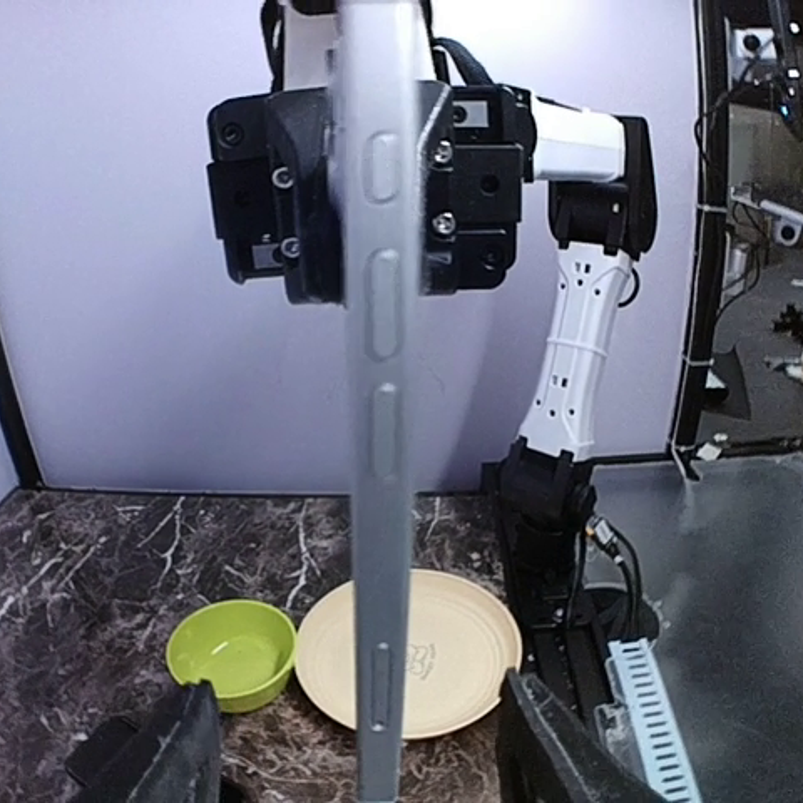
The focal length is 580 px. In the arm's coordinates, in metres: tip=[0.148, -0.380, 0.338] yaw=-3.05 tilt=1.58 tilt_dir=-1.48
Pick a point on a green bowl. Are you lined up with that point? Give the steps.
Green bowl: at (235, 644)
Where the gripper would land if lowered straight down: (360, 708)
Offset right in the picture ≈ -0.132 m
Offset up in the picture ≈ 0.296 m
Picture right, in the arm's axes = (cos(yaw), sin(yaw)) = (cos(-3.05), sin(-3.05)) = (-0.996, -0.091)
Picture up, in the arm's axes = (-sin(yaw), cos(yaw)) = (0.091, -0.996)
Move = offset right × picture right + offset up × picture up = -0.132 × (-0.996, -0.091) + 0.296 × (0.091, -0.996) = (0.158, -0.283) m
Goal = tip + move = (0.148, -0.380) + (0.158, -0.283) = (0.306, -0.663) m
Length of the move = √(0.158² + (-0.283)²) = 0.324 m
Lined up (within 0.02 m)? 0.324 ≥ 0.02, so no
